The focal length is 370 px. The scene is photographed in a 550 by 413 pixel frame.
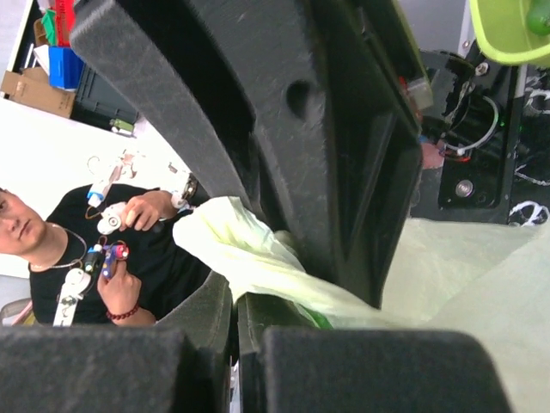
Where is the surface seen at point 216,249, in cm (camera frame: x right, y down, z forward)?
(-1.6, 1.2, 10.3)

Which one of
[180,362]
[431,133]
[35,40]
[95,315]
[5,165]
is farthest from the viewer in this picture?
[35,40]

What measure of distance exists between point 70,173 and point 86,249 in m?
0.982

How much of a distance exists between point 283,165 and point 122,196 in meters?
1.079

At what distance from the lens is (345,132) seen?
0.359ft

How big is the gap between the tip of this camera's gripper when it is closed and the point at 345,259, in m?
0.058

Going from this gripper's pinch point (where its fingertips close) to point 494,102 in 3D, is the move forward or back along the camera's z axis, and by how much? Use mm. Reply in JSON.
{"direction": "forward", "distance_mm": 297}

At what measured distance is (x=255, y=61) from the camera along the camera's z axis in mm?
81

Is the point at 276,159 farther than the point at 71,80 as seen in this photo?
No

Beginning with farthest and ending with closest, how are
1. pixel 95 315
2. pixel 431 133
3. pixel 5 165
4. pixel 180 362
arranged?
pixel 5 165
pixel 95 315
pixel 431 133
pixel 180 362

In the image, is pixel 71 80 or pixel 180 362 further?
pixel 71 80

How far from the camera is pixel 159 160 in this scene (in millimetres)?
1104

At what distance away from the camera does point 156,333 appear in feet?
0.106

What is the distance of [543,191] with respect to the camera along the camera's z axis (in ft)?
1.284

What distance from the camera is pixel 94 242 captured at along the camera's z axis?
43.15 inches

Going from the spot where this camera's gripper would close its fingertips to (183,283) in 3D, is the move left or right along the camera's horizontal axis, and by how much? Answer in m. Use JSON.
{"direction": "left", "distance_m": 0.276}

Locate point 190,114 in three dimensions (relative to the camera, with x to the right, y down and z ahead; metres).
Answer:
(-0.022, -0.024, 0.095)

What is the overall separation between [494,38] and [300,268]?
416 mm

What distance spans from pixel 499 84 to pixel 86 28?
0.486 m

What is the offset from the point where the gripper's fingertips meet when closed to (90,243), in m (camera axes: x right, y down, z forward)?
(-0.550, 0.091, 0.945)

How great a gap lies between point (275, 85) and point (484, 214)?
41.8 centimetres

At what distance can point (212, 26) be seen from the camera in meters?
0.078

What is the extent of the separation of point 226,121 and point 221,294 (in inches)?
1.79

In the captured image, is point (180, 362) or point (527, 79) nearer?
point (180, 362)

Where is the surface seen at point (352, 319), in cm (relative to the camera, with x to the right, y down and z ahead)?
(2.0, 2.9, 9.9)

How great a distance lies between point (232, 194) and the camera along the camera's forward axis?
10.7 cm

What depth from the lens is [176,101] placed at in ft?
0.308
